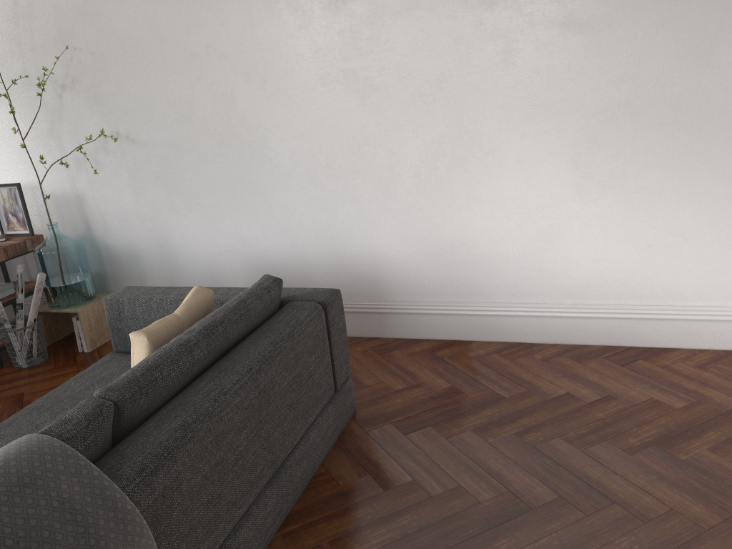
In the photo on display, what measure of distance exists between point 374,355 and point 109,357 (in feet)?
4.75

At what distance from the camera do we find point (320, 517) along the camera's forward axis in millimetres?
2406

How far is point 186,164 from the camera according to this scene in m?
4.05

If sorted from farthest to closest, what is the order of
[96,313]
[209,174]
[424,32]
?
[96,313], [209,174], [424,32]

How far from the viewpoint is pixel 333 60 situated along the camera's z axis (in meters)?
3.53

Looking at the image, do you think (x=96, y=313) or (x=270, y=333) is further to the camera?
(x=96, y=313)

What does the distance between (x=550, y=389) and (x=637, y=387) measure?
410 millimetres

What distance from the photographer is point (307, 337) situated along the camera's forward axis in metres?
2.61

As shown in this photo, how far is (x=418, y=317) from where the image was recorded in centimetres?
388

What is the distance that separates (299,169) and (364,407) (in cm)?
152

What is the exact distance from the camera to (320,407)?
2748mm

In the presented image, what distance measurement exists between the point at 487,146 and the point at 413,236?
0.67 m

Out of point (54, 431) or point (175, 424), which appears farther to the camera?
point (175, 424)

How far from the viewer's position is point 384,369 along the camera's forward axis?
3547 millimetres

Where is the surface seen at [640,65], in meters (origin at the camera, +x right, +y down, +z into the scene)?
(1.33, -1.08, 3.07)

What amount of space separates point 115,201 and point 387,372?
2267 mm

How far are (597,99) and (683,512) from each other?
1.98 meters

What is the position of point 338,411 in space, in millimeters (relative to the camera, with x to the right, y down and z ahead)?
(-127, 568, 2925)

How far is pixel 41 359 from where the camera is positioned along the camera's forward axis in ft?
13.8

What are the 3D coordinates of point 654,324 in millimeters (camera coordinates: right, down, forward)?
(1567, 199, 3442)

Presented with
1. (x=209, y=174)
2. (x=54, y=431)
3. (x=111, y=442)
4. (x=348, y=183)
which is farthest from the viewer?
(x=209, y=174)

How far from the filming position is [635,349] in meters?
3.46

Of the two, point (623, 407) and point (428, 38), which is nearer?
point (623, 407)
